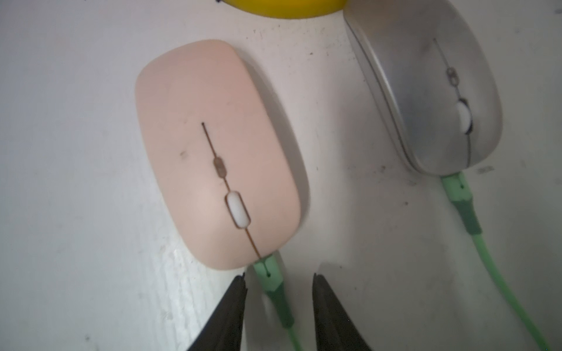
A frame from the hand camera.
**Question:** the mouse at (217, 158) relative to the jaws, all three axes please
**Answer:** 0.03 m to the left, 0.06 m up, 0.02 m forward

